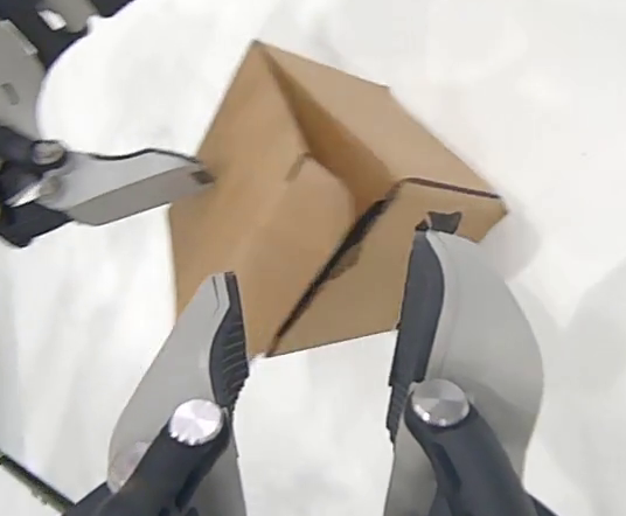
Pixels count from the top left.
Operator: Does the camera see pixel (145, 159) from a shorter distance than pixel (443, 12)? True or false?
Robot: True
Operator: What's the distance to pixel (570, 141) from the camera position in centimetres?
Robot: 20.5
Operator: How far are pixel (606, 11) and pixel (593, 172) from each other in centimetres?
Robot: 5.7
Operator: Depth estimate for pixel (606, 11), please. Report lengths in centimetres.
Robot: 19.4
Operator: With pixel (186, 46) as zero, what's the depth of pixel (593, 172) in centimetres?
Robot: -15.5
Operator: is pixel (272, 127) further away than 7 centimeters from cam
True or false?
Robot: True
